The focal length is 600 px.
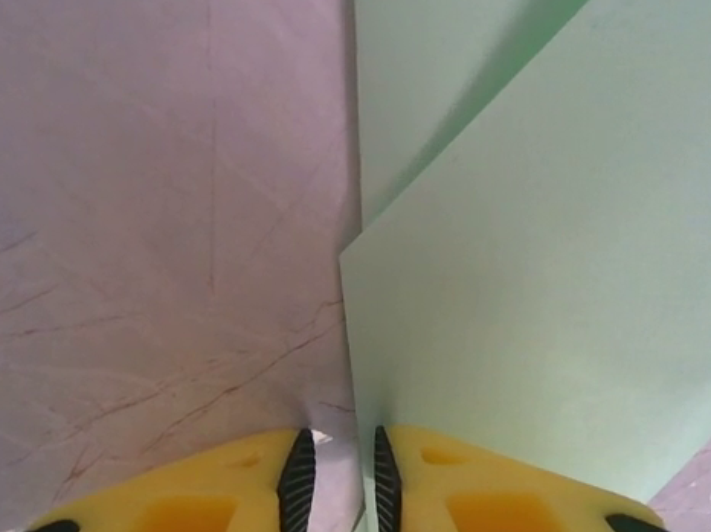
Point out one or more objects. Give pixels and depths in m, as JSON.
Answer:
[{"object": "half-made paper plane", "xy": [586, 243], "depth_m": 0.095}]

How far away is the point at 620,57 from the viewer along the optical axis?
8.1 cm

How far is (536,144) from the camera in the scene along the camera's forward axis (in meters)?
0.08

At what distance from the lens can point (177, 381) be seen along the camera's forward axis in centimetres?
7.9

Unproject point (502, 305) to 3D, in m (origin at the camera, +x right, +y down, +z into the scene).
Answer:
(0.023, 0.006, 0.094)

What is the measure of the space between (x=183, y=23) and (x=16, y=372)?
45mm

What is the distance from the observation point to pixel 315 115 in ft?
0.23

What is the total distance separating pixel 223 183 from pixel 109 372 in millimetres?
28

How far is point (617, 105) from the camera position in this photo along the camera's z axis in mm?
85

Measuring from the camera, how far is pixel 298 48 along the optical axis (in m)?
0.07

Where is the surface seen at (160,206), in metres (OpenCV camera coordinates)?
(-0.022, -0.007, 0.067)

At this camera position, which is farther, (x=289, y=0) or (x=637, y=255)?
(x=637, y=255)

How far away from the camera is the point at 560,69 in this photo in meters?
0.08

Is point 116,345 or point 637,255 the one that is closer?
point 116,345

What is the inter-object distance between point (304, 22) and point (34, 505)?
0.07 m

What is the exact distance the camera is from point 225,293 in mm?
75

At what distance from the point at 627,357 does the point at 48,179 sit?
0.10 metres

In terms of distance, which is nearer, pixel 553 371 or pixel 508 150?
pixel 508 150
